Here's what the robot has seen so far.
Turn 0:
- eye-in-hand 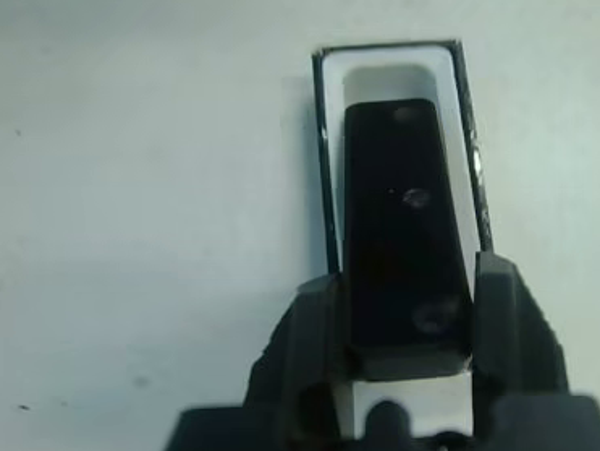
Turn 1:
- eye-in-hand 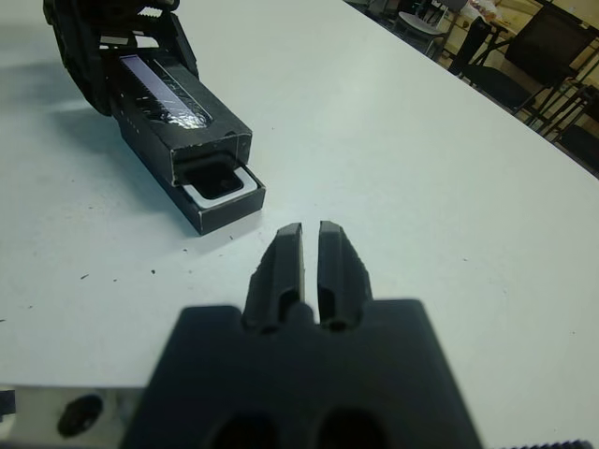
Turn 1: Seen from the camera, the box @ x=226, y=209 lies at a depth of 17.2 cm.
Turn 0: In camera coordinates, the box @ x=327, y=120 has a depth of 15.3 cm.
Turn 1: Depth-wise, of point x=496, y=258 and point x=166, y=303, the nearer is point x=166, y=303.
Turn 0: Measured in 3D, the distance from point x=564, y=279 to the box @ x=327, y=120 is 9.2 cm.
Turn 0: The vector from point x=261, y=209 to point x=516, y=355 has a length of 11.1 cm.
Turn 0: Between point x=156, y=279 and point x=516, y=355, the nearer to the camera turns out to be point x=516, y=355.
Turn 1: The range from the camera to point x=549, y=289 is 24.2 cm.
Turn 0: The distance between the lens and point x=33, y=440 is 15.4 cm.
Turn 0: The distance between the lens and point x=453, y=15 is 18.6 cm.
